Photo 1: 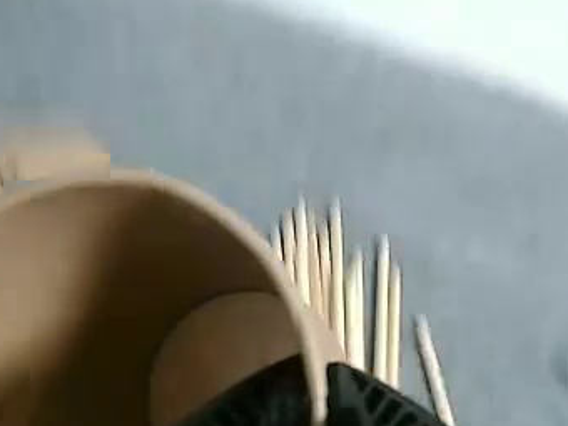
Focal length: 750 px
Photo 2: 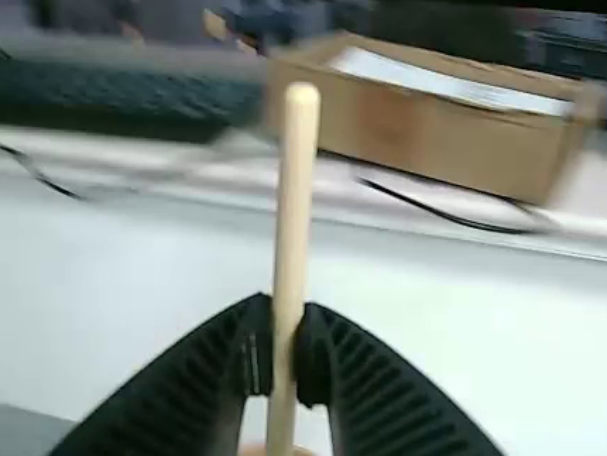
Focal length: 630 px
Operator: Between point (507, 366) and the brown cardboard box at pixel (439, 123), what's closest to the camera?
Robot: the brown cardboard box at pixel (439, 123)
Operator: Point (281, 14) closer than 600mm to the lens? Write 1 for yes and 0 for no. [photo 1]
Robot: 1
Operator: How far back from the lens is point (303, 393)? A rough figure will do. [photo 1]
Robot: about 117mm
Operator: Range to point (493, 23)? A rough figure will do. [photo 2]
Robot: about 758mm
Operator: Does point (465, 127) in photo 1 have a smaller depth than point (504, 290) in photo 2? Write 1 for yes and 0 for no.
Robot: 0
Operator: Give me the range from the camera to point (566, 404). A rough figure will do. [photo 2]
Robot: about 423mm
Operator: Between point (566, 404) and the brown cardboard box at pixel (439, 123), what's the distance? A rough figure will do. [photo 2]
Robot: about 217mm
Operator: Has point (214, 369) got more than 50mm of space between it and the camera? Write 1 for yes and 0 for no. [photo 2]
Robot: 1
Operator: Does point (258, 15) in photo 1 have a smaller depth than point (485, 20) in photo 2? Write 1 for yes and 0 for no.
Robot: 1
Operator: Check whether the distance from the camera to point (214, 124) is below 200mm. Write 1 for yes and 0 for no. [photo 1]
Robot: 0
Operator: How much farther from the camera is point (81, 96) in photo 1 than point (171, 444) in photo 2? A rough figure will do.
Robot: 288mm
